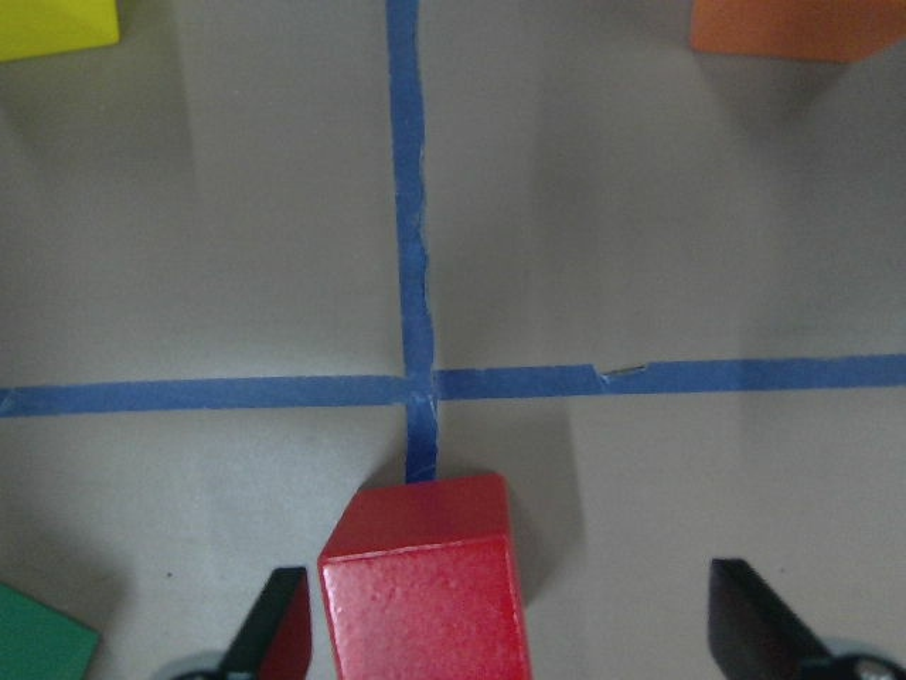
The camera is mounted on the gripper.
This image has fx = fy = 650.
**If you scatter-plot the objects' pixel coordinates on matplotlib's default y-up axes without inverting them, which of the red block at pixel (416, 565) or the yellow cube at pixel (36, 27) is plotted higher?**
the red block

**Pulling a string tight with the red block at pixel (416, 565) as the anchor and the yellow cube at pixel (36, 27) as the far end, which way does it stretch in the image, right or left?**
left

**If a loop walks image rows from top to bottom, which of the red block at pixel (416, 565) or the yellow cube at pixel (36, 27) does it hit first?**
the yellow cube

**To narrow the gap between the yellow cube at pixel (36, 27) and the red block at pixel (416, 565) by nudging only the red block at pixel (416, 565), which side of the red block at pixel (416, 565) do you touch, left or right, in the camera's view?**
right

